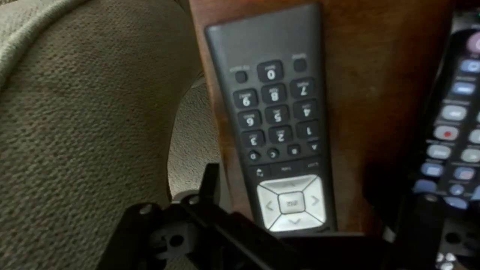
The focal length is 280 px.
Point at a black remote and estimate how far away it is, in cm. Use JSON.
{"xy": [265, 46], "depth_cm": 11.7}
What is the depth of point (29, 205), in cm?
11.7
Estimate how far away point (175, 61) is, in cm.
31.3
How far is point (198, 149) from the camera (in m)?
0.846
